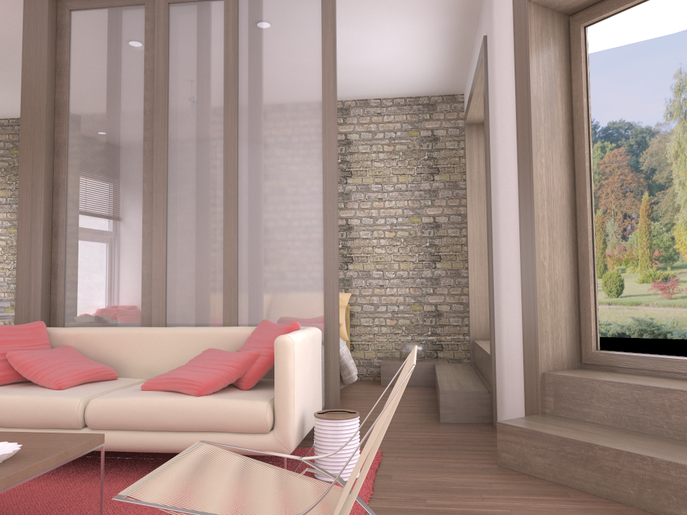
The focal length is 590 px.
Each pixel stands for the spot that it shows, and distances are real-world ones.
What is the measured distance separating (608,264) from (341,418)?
6.20 ft

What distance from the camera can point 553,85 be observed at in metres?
3.76

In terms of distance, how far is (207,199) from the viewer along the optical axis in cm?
420

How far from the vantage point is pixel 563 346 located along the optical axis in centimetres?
366

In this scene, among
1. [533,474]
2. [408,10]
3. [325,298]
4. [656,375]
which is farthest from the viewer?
[408,10]

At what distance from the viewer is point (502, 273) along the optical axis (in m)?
3.84

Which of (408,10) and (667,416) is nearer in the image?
(667,416)

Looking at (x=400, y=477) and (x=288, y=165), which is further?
(x=288, y=165)

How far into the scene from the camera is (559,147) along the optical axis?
148 inches

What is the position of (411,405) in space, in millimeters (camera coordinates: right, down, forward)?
(588, 1277, 5135)

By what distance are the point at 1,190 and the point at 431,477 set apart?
22.2ft

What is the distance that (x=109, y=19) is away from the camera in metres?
4.44

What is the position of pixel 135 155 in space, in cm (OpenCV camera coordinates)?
(-152, -74, 434)

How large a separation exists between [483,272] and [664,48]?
3177 mm

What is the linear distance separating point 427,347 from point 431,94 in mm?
2880

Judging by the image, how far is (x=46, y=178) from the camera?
433 centimetres

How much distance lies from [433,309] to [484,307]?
68 centimetres

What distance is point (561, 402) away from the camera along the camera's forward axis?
135 inches

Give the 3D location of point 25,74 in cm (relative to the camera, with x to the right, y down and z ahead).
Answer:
(-234, -134, 437)

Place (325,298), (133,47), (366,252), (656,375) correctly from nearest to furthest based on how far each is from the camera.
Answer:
(656,375)
(325,298)
(133,47)
(366,252)

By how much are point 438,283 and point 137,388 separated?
4.03 meters

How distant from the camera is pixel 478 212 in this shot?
20.5 feet

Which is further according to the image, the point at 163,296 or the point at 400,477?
the point at 163,296
